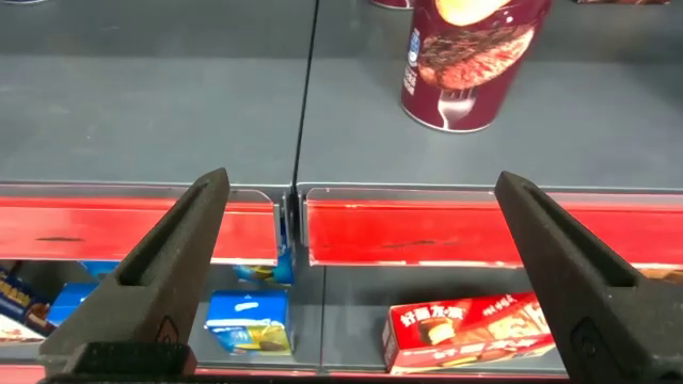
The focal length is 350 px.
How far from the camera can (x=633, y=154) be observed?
212 millimetres

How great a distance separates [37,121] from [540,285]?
0.291 meters

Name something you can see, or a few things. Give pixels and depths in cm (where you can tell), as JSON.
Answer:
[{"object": "blue packet", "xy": [248, 320], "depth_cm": 42.0}, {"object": "red carton", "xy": [470, 331]}]

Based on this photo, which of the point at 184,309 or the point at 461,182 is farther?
the point at 461,182

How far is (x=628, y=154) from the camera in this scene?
0.212 metres

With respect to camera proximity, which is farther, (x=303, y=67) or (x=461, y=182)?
(x=303, y=67)

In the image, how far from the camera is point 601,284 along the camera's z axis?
7.7cm

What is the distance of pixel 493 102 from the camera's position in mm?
210

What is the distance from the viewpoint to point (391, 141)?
21.5 centimetres

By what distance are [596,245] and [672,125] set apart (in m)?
0.219

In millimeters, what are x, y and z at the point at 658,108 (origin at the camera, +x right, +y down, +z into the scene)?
(220, -58, 239)

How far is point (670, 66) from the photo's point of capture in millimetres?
268

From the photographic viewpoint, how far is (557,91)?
24.8 cm

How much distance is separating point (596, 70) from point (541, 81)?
1.96 inches

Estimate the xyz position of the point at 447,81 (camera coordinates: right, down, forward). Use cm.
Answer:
(6.3, -6.4, 20.2)

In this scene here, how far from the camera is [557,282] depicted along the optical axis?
0.290 feet

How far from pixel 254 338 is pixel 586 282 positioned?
17.07 inches

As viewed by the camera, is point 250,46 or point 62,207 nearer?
point 62,207
